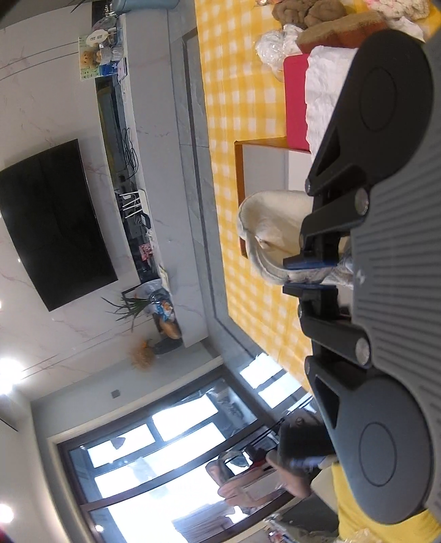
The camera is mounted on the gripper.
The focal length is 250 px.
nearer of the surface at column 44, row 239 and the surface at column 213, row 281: the surface at column 44, row 239
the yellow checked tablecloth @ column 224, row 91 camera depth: 0.48 m
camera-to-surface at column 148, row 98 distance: 1.33 m
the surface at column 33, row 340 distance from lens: 1.87 m
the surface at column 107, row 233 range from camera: 1.90 m
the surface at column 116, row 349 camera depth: 2.54 m
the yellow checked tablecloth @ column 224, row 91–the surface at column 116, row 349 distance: 2.71 m
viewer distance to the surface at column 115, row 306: 2.27 m
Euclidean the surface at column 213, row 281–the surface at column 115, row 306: 1.00 m
